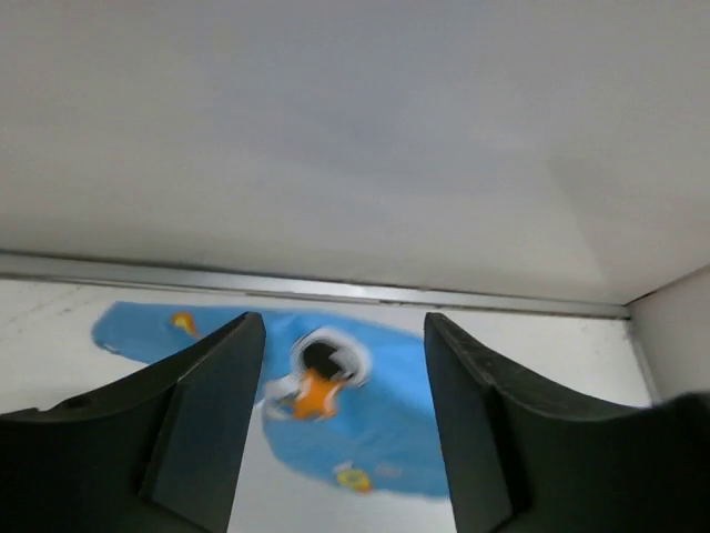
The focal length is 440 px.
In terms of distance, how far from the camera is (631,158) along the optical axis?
1.404ft

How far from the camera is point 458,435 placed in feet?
0.340

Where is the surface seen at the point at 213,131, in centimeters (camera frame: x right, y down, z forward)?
(-11.4, -11.1, 34.1)

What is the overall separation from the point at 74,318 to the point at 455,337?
47.9 cm

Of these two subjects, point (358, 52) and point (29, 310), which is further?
point (29, 310)

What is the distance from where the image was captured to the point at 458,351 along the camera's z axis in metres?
0.105

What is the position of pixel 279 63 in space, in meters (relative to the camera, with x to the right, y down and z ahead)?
(-0.053, -0.141, 0.291)

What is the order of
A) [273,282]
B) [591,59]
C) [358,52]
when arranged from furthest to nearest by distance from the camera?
[273,282] > [591,59] > [358,52]

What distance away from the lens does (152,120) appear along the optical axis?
0.325 meters

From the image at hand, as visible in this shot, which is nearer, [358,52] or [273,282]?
[358,52]

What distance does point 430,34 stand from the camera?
28.3 cm

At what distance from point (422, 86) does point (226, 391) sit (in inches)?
11.06

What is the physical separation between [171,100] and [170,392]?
28.8 cm

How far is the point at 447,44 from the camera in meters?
0.291

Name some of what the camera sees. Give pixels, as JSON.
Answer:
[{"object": "mat", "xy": [377, 416]}]

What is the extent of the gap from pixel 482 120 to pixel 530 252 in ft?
0.976

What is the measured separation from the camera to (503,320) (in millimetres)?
701

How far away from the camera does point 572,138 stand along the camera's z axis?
15.42 inches
